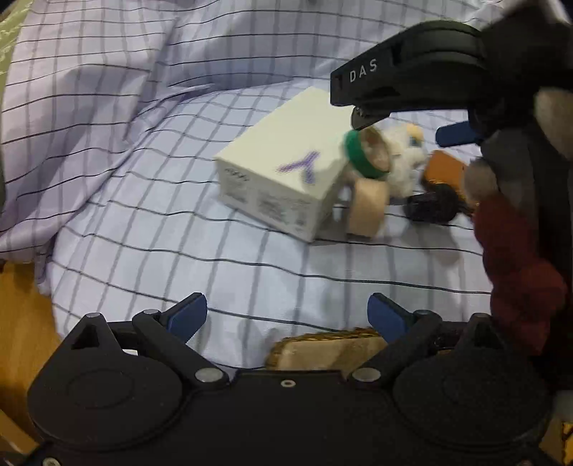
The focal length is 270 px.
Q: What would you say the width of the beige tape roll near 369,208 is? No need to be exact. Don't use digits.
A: twenty-seven millimetres
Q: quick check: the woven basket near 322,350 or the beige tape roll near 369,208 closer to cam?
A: the woven basket
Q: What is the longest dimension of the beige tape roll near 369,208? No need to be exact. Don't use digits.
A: forty-six millimetres
